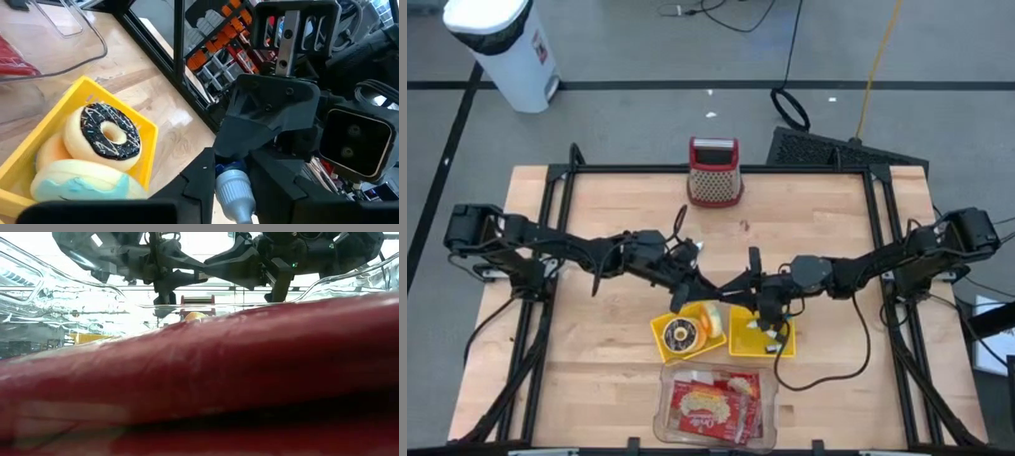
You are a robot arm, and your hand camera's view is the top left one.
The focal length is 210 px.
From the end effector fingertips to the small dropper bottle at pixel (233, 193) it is 2 cm.
